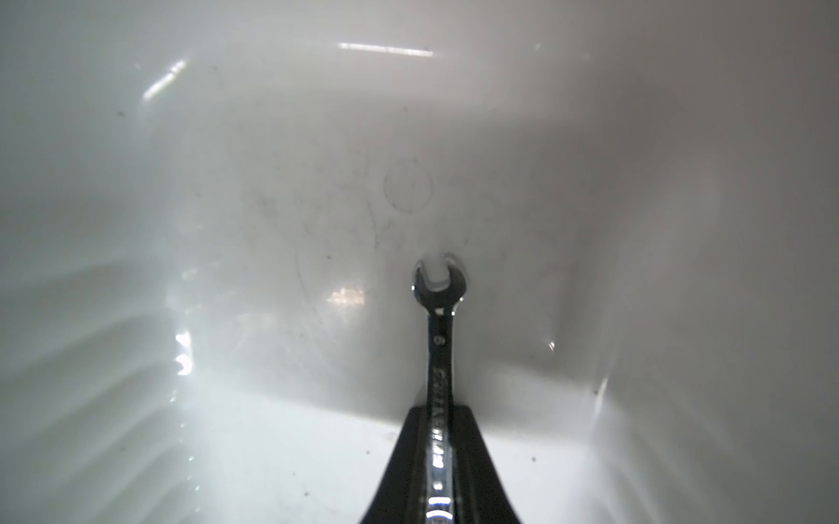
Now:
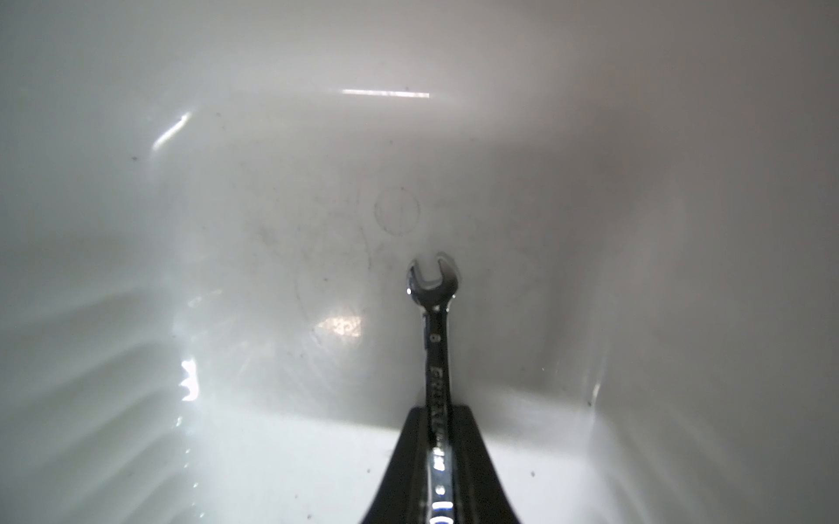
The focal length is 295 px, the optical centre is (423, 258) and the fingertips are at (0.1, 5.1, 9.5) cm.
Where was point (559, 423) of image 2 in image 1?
[564, 411]
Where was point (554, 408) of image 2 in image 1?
[559, 395]
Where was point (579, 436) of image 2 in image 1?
[583, 424]
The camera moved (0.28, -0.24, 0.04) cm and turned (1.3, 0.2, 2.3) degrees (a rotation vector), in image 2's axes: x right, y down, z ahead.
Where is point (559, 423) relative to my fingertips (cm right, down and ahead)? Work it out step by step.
In image 1: (564, 411)
Lens distortion: small, but non-square pixels can throw off triangulation
Estimated depth ≈ 7.9 cm
Right of the camera ≈ 3.7 cm
Down from the camera ≈ 4.1 cm
Offset = (right, down, depth) − fingertips = (3.7, 4.1, 7.9) − (0.1, 5.1, 9.5) = (3.6, -1.0, -1.6) cm
Between the fingers? maybe
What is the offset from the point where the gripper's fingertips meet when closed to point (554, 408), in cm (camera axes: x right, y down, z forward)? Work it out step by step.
In image 1: (559, 395)
Lens distortion: small
Corrected for the turn = (559, 395) rotated by (-1.3, -0.2, -2.3) degrees = (565, 397)
Disparity in x = 565 − 554 = 11 px
Pixels from centre = 565 − 423 = 142 px
Depth = (focal length × move right − pixels from centre × move ahead) / disparity = (295 × 0.28 − 142 × 0.04) / 11 = (82.6 − 5.68) / 11 = 76.92 / 11 = 7.0 cm
Right of the camera ≈ 3.1 cm
Down from the camera ≈ 3.3 cm
Offset = (right, down, depth) − fingertips = (3.1, 3.3, 7.0) − (0.1, 5.1, 9.5) = (3.0, -1.8, -2.5) cm
Between the fingers? no
